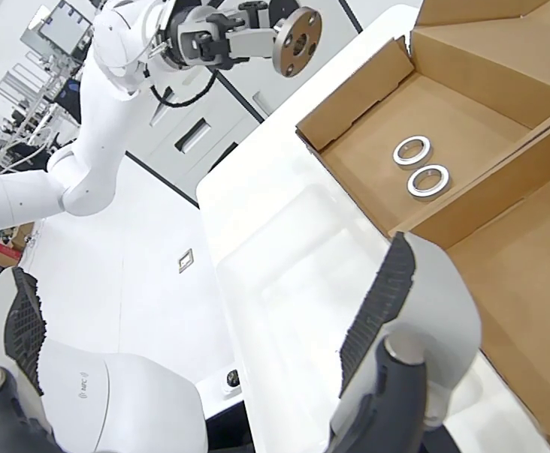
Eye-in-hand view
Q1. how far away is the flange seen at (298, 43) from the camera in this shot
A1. 31.6 centimeters

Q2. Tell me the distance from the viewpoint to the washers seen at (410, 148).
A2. 56.8 centimeters

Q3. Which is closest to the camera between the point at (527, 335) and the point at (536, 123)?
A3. the point at (527, 335)

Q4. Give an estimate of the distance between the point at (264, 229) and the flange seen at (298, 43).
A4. 27.7 centimeters

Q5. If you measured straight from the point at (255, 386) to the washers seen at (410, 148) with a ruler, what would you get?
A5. 41.4 centimeters

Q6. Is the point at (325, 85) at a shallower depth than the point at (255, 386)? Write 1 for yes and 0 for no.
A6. 0

